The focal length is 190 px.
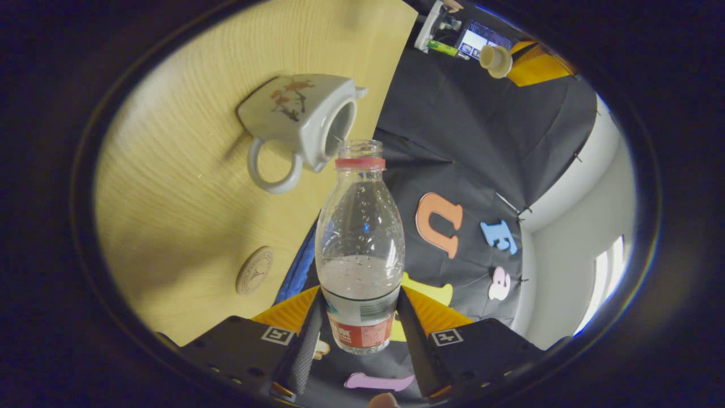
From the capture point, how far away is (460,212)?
3.233 ft

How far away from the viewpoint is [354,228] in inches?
3.94

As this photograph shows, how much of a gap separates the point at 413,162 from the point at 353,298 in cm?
110.5

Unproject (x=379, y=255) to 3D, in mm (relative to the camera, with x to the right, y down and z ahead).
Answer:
(9, 31, 100)

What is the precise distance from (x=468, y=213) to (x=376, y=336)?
1.112 m

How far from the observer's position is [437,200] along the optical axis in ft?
3.136

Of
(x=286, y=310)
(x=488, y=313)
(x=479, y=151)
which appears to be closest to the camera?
(x=286, y=310)

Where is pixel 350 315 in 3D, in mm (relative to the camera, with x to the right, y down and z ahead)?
(-9, 83, 104)

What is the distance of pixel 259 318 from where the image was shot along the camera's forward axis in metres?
0.074

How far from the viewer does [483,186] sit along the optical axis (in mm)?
1218

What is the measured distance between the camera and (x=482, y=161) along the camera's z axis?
3.359ft

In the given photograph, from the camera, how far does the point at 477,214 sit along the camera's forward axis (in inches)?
40.88

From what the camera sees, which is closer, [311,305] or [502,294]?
[311,305]

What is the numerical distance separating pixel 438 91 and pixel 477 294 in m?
1.360

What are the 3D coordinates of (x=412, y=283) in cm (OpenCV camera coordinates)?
(20.0, 35.5, 67.8)

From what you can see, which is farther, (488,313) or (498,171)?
(498,171)

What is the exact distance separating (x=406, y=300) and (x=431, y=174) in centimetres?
105.0

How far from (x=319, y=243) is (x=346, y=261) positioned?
0.071ft

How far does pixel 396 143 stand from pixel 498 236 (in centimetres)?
103.9

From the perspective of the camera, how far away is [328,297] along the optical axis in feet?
0.359

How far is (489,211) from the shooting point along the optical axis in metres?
1.112

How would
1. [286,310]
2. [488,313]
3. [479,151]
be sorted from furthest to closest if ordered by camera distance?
[479,151] > [488,313] > [286,310]
